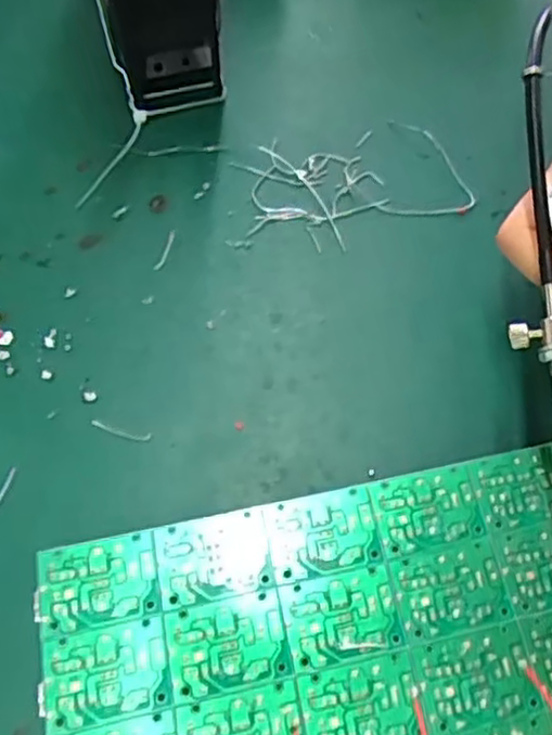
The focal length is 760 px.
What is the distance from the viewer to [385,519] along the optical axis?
0.247m

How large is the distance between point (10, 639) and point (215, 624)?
0.066m

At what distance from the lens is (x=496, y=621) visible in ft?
0.765

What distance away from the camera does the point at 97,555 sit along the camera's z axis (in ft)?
0.794

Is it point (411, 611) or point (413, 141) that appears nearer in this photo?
point (411, 611)

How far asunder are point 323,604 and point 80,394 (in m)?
0.114

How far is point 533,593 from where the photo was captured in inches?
9.33

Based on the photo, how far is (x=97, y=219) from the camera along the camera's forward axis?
0.313 meters

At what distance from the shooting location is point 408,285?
304 mm

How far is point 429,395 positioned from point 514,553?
6.8 cm

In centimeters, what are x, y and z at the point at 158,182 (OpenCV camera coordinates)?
(-4.9, -7.9, 32.2)

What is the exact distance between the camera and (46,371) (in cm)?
28.4

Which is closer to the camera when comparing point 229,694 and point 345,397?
point 229,694

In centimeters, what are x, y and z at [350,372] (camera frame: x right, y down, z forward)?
(2.9, 0.2, 28.7)

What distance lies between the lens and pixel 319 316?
0.970 feet

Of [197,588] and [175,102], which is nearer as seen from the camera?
[197,588]

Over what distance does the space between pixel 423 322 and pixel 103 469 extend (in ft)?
0.435

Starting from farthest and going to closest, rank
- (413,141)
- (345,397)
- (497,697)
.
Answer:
(413,141) → (345,397) → (497,697)

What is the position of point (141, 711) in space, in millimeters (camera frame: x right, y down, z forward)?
(-37, 97, 224)

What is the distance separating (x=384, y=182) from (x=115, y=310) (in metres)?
0.125

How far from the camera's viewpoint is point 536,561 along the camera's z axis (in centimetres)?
24.1

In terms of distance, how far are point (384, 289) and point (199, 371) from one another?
0.082 meters

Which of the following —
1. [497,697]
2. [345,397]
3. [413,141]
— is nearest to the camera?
[497,697]
